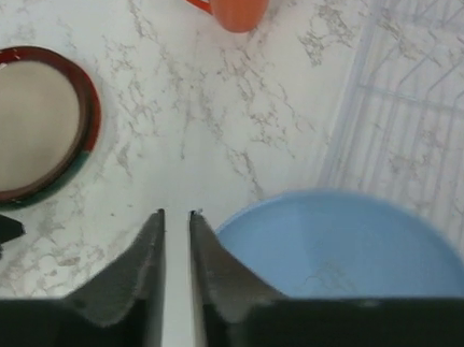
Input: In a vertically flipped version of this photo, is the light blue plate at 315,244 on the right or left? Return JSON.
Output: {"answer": "right"}
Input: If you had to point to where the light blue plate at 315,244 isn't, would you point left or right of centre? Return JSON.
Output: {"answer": "left"}
